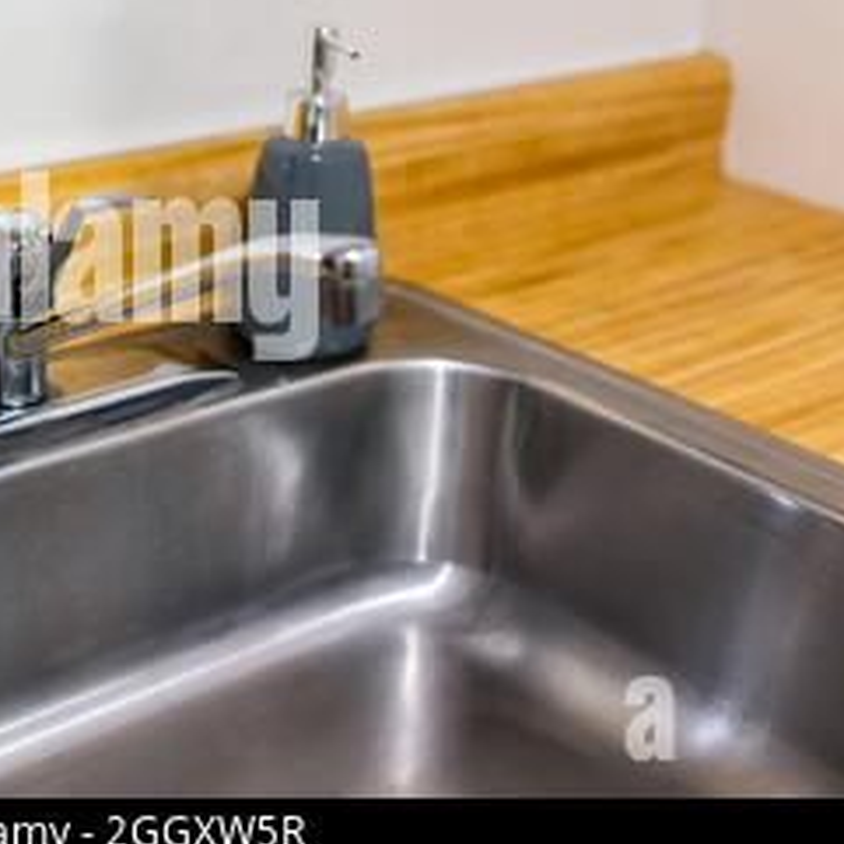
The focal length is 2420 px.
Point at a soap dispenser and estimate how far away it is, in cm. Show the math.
Pixel: (313, 180)
Endpoints: (306, 355), (323, 26)
Span in pixels = √((323 − 306)² + (355 − 26)²) = 329 px
Real span ≈ 17.2 cm
Distance from the camera = focal length × real span / span in pixels = 2420 × 17.2 / 329 = 126.5 cm
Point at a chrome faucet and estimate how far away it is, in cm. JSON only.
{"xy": [89, 372], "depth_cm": 124.1}
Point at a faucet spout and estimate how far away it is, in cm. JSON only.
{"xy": [208, 278], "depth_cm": 125.4}
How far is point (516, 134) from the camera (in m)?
1.440
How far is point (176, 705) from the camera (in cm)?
122.3
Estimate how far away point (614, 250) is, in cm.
145.8
